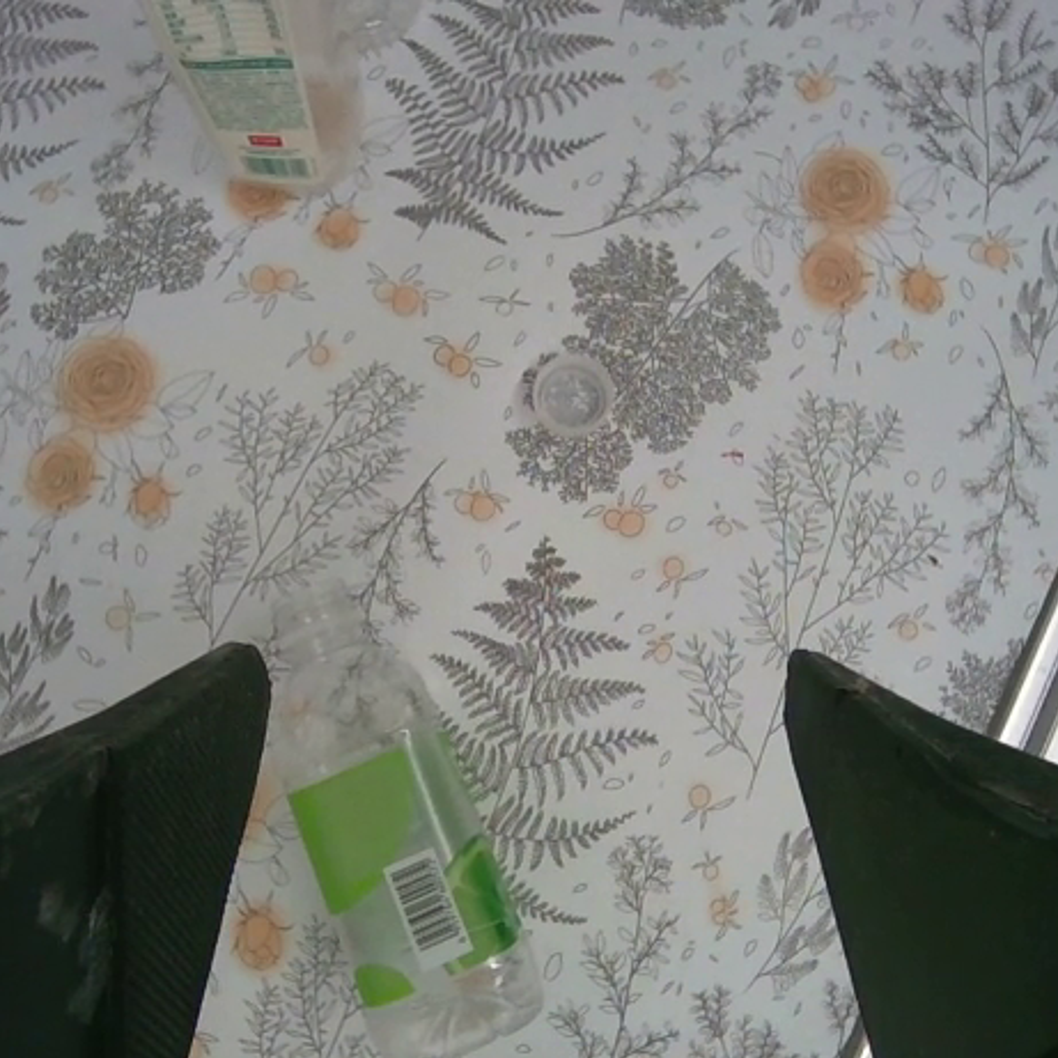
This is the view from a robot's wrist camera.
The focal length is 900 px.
1. If the photo were rotated 90 degrees clockwise, which would be further left: the loose pale cap at [570, 391] or the white-labelled bottle at [260, 81]?
The loose pale cap
2. Would shifting the white-labelled bottle at [260, 81] a little to the left in the picture bring it closer to the loose pale cap at [570, 391] there?
No
3. If this photo were mirrored by mistake, on which side of the loose pale cap at [570, 391] would the white-labelled bottle at [260, 81] appear, left or right?
Right
